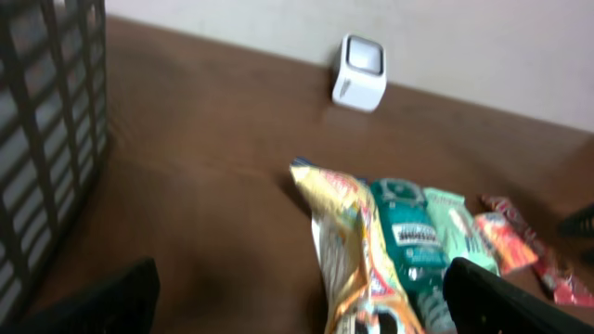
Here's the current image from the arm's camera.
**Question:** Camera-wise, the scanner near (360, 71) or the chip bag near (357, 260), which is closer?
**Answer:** the chip bag

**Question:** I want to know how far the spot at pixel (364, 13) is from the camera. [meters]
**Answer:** about 0.575 meters

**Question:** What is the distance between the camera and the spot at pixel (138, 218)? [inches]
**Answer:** about 11.2 inches

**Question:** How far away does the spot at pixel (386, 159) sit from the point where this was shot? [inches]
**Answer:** about 18.5 inches

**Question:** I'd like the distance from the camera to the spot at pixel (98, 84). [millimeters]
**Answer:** about 239 millimeters

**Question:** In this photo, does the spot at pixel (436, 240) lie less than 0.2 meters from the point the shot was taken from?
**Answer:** no

